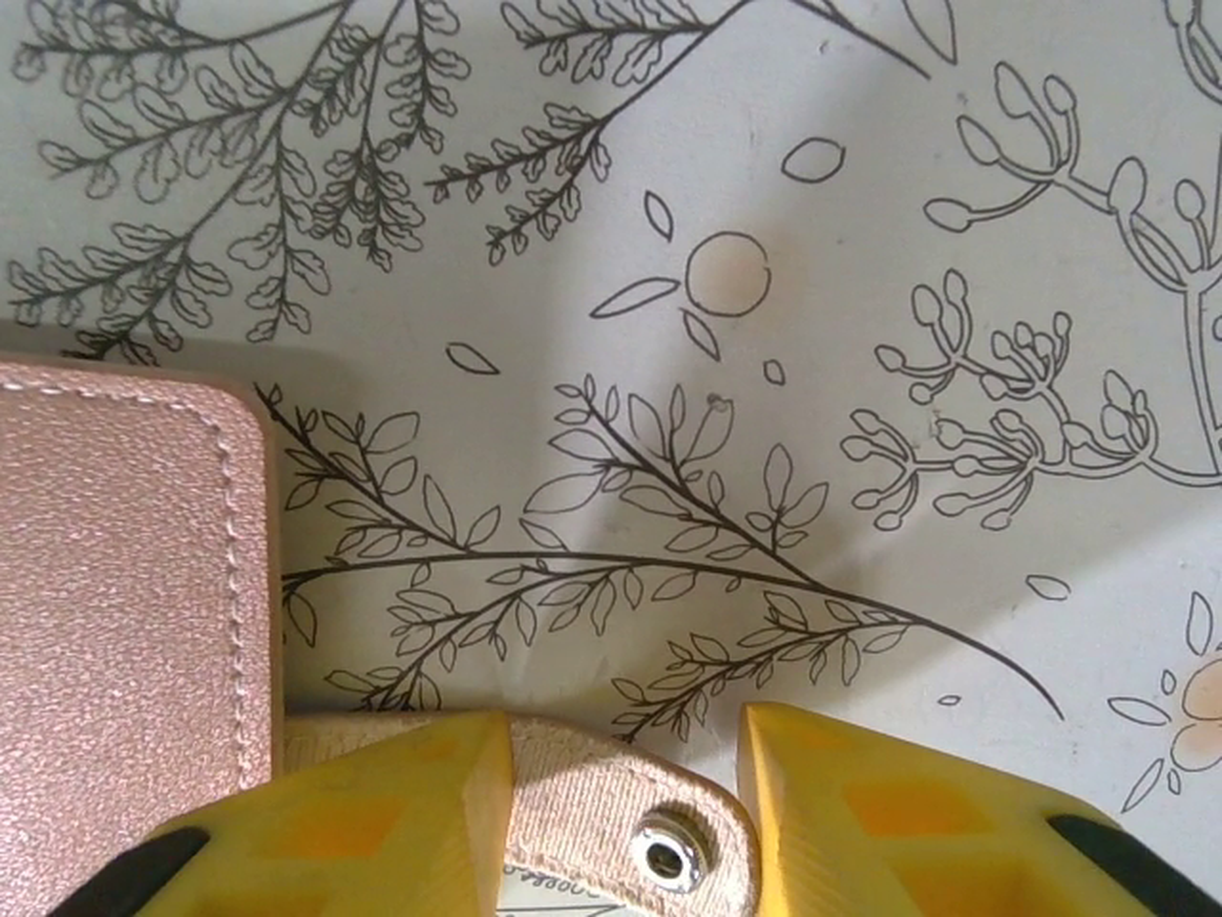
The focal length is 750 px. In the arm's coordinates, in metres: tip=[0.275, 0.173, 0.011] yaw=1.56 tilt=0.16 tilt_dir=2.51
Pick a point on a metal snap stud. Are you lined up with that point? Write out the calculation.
Metal snap stud: pixel (669, 845)
Where the gripper would land: (626, 742)
Offset right in the image ≈ 0.005 m
Offset up in the image ≈ -0.011 m
Image right, in the arm's axes = (cos(yaw), sin(yaw)) = (cos(1.56), sin(1.56)) = (0.011, 1.000)
Image up, in the arm's axes = (-sin(yaw), cos(yaw)) = (-1.000, 0.011)
Move = offset right × image right + offset up × image up = 0.005 × (0.011, 1.000) + (-0.011) × (-1.000, 0.011) = (0.011, 0.005) m
Goal = tip + move = (0.275, 0.173) + (0.011, 0.005) = (0.286, 0.178) m
Distance to move = √(0.011² + 0.005²) = 0.012 m
Lined up (within 0.02 m)? 0.012 < 0.02, so yes
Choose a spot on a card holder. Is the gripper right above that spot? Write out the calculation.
Card holder: pixel (142, 705)
Where the gripper would land: (626, 742)
Offset right in the image ≈ -0.055 m
Offset up in the image ≈ 0.010 m
Image right, in the arm's axes = (cos(yaw), sin(yaw)) = (cos(1.56), sin(1.56)) = (0.011, 1.000)
Image up, in the arm's axes = (-sin(yaw), cos(yaw)) = (-1.000, 0.011)
Move = offset right × image right + offset up × image up = -0.055 × (0.011, 1.000) + 0.010 × (-1.000, 0.011) = (-0.011, -0.055) m
Goal = tip + move = (0.275, 0.173) + (-0.011, -0.055) = (0.264, 0.118) m
Distance to move = √((-0.011)² + (-0.055)²) = 0.056 m
Lined up (within 0.02 m)? 0.056 ≥ 0.02, so no
